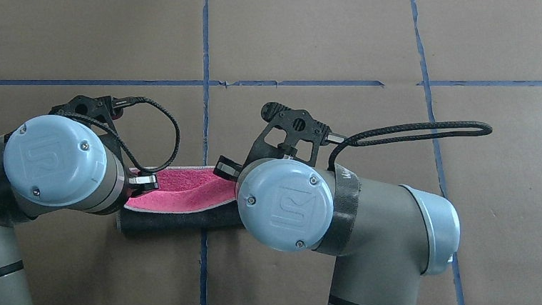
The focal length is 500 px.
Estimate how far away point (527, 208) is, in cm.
82.2
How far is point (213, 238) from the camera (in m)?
0.796
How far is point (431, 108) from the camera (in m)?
0.885
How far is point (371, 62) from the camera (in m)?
0.915
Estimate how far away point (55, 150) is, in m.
0.411
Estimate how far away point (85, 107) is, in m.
0.585
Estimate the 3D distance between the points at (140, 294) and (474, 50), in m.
0.739
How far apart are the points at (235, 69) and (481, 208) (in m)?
0.475
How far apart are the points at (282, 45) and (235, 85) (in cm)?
12.3
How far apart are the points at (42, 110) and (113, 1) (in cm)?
25.3
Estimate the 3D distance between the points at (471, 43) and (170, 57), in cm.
56.3
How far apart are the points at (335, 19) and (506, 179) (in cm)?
40.8
